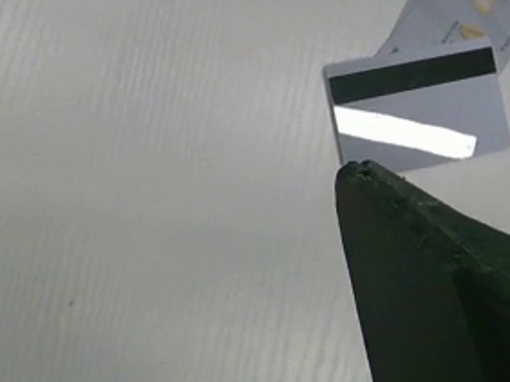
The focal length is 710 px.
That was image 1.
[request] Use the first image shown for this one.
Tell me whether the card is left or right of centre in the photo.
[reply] Right
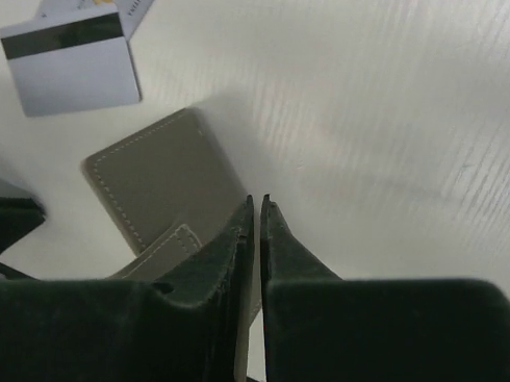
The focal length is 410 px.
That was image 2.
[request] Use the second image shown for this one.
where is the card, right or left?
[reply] Left
